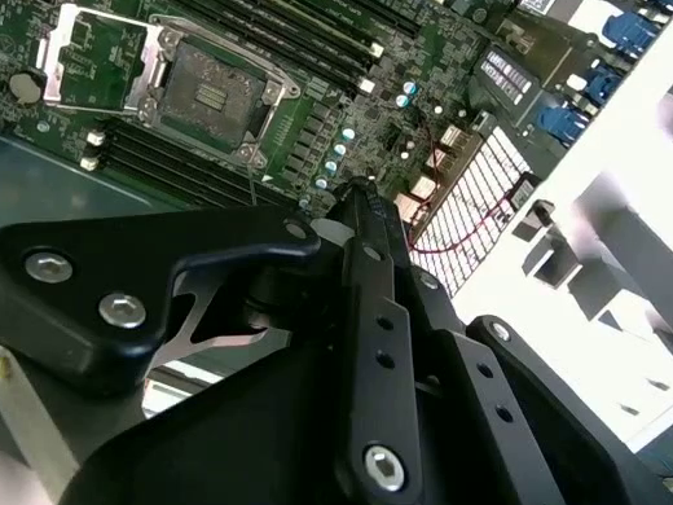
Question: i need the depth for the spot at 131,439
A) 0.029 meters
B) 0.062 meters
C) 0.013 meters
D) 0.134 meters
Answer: B) 0.062 meters

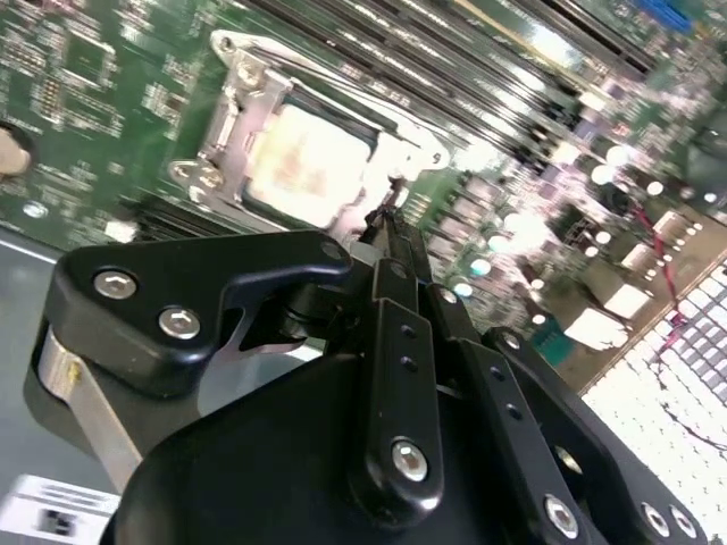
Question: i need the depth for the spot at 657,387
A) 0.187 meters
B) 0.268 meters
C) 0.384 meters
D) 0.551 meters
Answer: A) 0.187 meters

